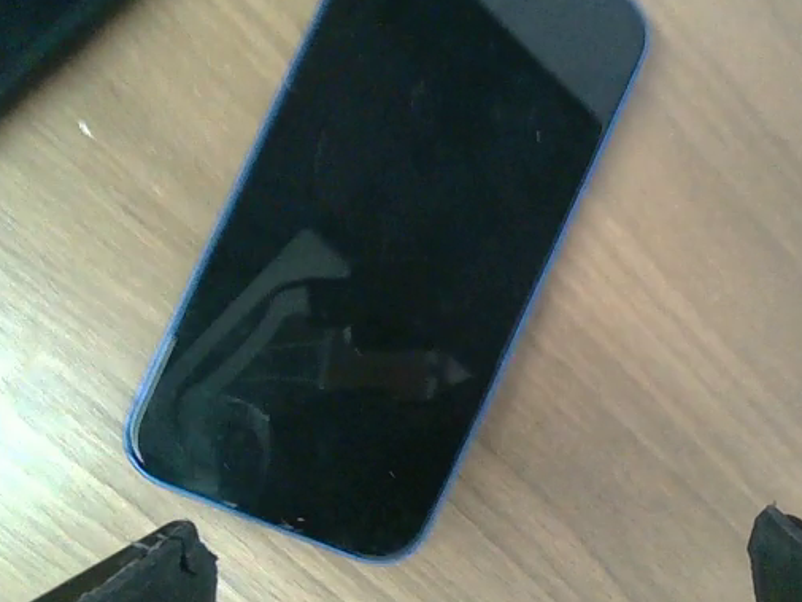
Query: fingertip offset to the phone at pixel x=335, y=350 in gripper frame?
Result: 3.4 cm to the left, 0.7 cm up, 5.5 cm forward
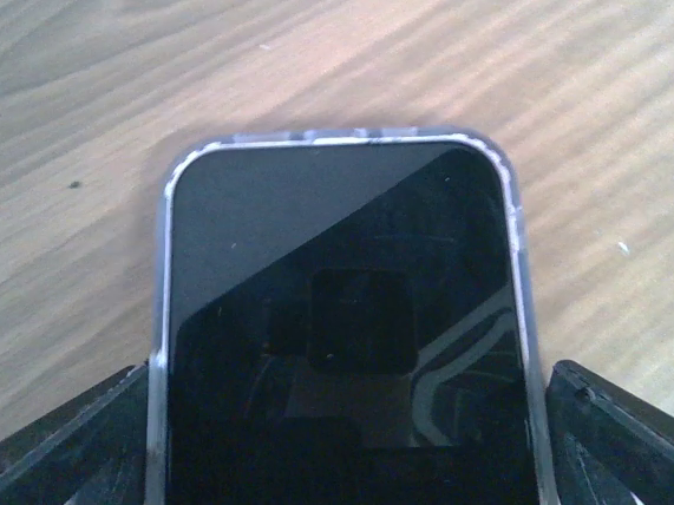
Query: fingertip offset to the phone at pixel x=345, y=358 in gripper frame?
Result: 0.1 cm to the left, 1.0 cm up, 0.1 cm back
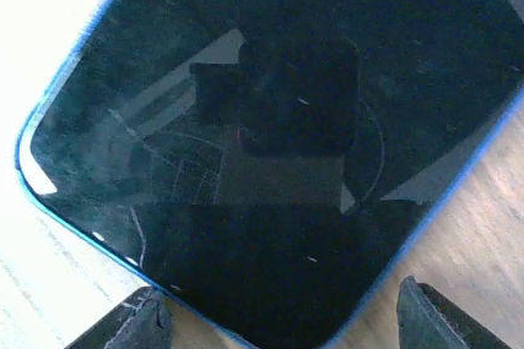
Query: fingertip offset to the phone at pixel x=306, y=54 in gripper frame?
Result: 0.4 cm to the right, 4.7 cm up, 1.9 cm forward
